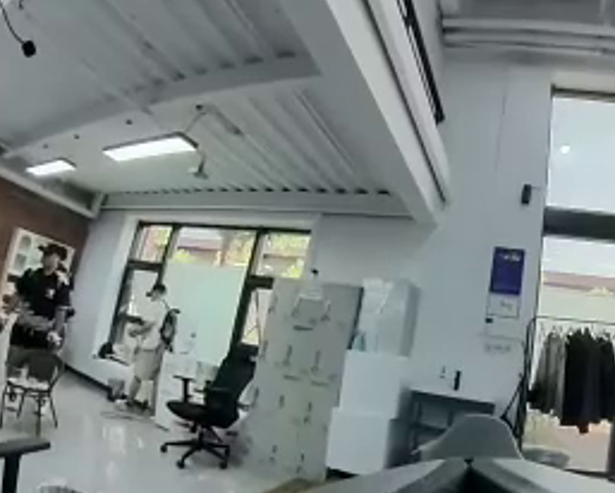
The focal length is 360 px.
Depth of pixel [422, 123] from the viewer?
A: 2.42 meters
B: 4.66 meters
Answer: A
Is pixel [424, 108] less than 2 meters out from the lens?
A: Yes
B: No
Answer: B
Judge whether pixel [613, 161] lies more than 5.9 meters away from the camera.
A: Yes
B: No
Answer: B
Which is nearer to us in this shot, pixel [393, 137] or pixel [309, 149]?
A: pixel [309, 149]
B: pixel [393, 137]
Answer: B
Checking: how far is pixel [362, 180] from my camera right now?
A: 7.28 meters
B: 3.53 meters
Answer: B
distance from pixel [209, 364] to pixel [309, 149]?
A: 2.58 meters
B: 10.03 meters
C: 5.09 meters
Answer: A
